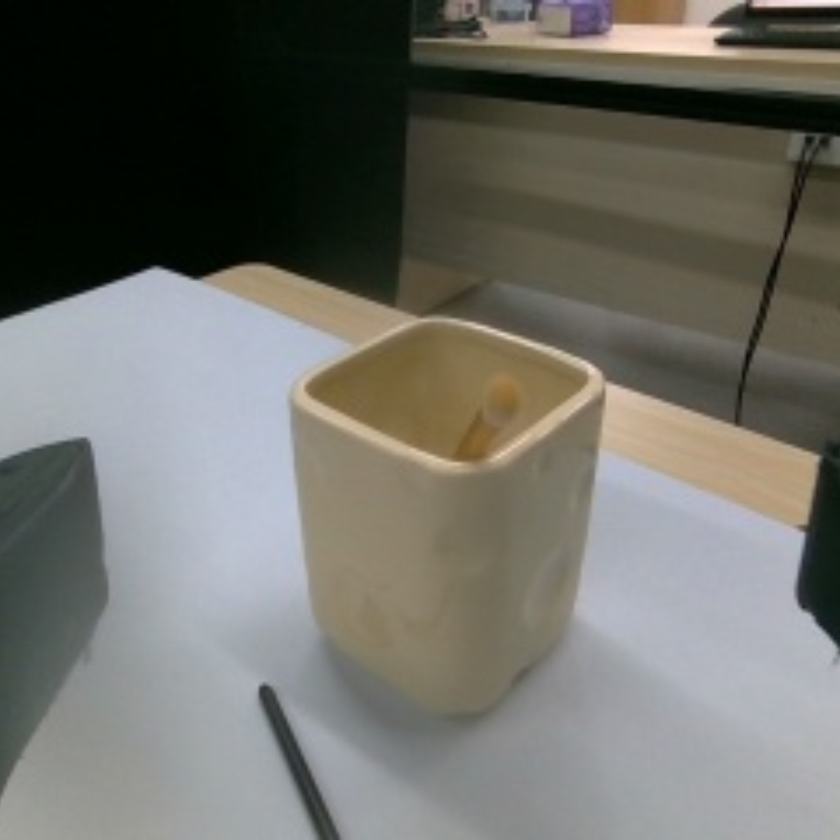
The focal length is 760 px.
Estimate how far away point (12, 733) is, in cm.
7.2
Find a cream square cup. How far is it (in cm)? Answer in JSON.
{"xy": [446, 505], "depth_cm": 20.8}
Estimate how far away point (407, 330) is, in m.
0.277
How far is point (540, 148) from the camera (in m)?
1.530
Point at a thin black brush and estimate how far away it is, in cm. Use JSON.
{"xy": [295, 768], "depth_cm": 24.7}
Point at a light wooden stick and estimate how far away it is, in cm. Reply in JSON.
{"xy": [491, 414], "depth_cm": 18.9}
